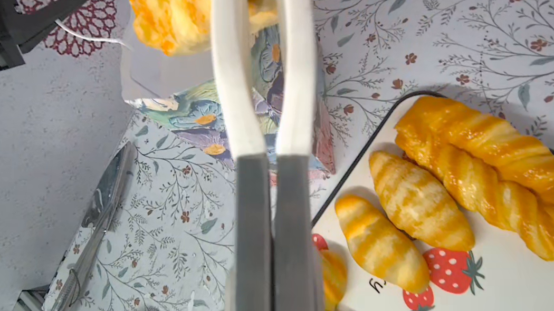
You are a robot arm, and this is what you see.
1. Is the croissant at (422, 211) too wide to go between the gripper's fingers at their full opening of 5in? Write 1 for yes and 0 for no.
0
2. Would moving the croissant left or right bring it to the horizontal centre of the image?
left
